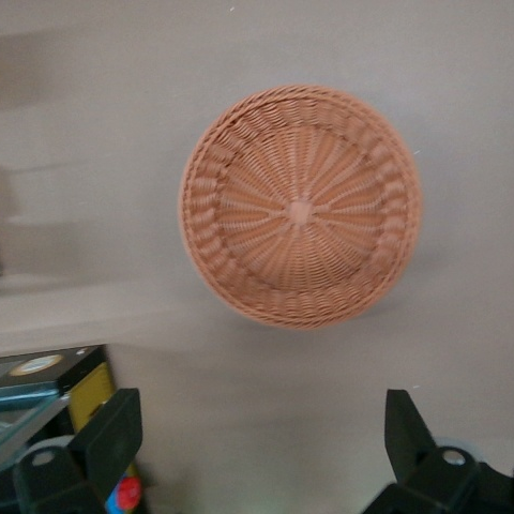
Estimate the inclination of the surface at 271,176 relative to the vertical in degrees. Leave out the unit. 90
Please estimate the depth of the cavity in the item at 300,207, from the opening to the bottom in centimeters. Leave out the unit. 4.7
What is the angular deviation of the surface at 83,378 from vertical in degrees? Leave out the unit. 2
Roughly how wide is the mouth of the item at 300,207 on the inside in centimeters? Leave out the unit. 27.4
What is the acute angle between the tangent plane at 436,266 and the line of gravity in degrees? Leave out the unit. 90
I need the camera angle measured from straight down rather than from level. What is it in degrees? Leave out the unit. 14
